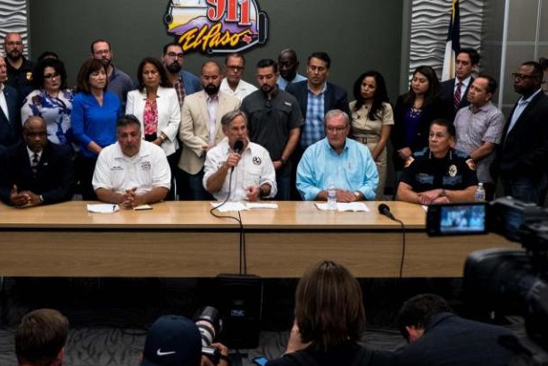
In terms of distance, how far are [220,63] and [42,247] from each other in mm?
3965

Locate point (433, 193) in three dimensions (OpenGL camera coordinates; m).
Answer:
(1.06, -0.07, -4.93)

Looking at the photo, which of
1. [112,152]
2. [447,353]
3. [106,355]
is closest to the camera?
[447,353]

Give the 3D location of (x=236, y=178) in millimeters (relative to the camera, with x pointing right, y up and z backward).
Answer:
(-273, 29, -5182)

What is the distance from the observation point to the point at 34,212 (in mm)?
4533

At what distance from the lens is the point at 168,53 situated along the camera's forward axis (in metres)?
6.41

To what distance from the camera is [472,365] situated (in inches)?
85.6

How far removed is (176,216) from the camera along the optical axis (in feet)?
14.8

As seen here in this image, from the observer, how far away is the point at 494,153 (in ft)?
20.1

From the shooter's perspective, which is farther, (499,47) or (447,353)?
(499,47)

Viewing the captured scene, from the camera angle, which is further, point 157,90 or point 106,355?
point 157,90

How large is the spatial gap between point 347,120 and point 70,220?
207 centimetres

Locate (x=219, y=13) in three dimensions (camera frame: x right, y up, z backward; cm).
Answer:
(-59, 183, -777)

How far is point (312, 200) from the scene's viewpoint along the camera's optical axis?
5224 mm

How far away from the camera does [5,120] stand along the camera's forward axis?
220 inches

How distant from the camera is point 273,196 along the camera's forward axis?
209 inches

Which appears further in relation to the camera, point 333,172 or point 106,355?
point 333,172

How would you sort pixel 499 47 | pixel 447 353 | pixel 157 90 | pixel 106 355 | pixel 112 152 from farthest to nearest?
pixel 499 47
pixel 157 90
pixel 112 152
pixel 106 355
pixel 447 353

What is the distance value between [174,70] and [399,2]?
2977 millimetres

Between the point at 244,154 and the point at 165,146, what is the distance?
3.16 ft

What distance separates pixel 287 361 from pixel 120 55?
243 inches

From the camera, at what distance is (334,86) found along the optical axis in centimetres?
617

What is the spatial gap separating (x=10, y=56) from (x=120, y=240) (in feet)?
9.38
